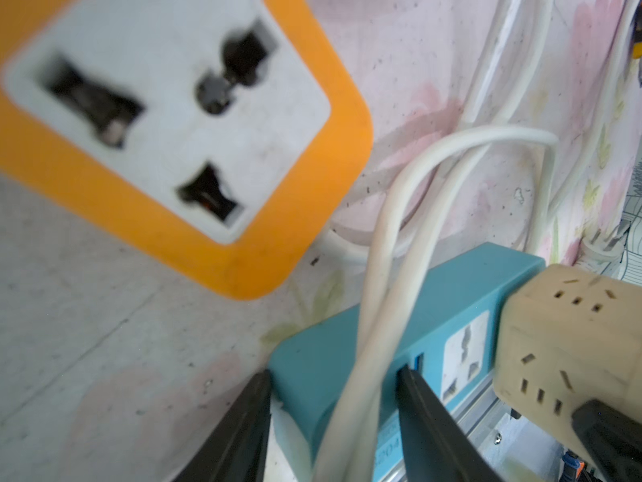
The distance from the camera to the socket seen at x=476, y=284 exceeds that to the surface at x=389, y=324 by 5.4 centimeters.
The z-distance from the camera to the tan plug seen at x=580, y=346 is 9.9 centimeters.
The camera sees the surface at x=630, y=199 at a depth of 42.2 centimeters.
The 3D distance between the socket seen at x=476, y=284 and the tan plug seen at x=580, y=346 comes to 4.1 centimeters.
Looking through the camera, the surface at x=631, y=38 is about 23.4 centimeters away.
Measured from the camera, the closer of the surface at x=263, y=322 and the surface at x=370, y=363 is the surface at x=370, y=363.
